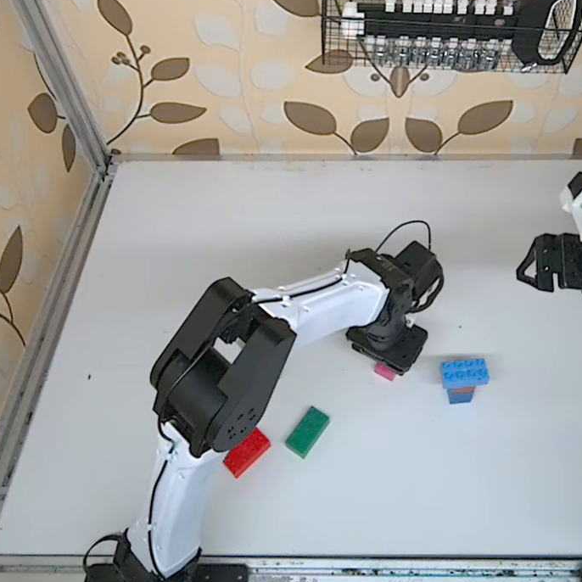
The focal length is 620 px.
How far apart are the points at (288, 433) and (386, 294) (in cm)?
31.6
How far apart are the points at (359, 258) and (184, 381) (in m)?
0.253
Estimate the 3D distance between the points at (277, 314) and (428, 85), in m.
0.692
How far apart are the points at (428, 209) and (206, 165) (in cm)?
48.3
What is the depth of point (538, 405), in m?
0.918
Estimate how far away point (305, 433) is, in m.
0.873
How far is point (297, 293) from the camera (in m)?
0.607
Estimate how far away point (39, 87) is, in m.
1.075
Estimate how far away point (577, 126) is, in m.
1.202
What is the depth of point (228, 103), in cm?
116.3
